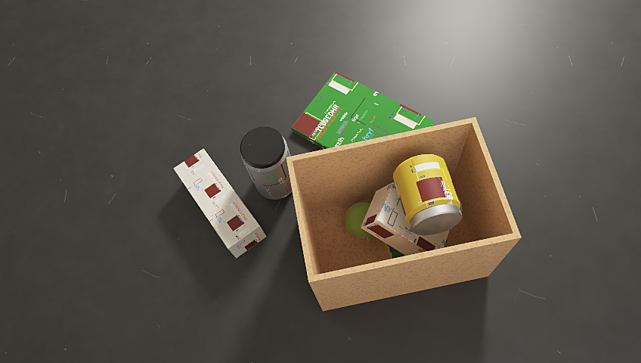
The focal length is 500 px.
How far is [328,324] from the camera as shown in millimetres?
882

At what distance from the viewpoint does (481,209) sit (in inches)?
32.27

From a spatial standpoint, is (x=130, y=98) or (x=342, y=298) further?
(x=130, y=98)

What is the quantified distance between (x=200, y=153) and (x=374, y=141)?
37.8 cm

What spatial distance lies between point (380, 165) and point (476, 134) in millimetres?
167

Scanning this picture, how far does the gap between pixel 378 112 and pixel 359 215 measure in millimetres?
254

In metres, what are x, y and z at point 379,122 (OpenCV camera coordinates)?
(0.121, -0.119, 1.022)

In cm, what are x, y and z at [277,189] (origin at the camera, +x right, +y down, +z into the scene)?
(-8.1, 1.5, 94.4)

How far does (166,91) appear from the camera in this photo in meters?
1.127

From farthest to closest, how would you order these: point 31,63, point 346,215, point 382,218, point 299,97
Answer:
point 31,63 > point 299,97 > point 346,215 > point 382,218

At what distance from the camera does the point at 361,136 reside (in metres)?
1.012

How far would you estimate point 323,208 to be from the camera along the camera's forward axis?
971mm

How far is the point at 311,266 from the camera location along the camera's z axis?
0.702 meters

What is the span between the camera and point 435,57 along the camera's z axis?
1097mm

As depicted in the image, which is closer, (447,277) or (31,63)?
(447,277)

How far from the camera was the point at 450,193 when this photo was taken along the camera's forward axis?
2.396 feet

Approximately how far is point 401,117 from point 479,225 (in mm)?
289
